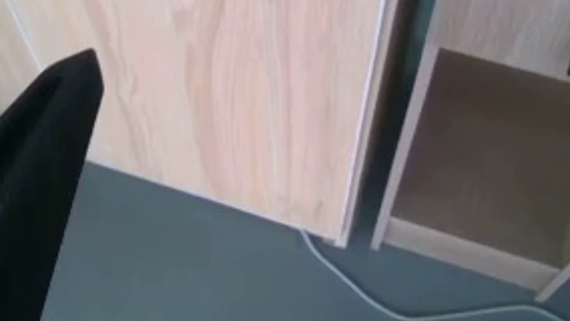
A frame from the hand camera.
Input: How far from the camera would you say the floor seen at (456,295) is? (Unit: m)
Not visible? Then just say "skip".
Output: About 1.077 m.
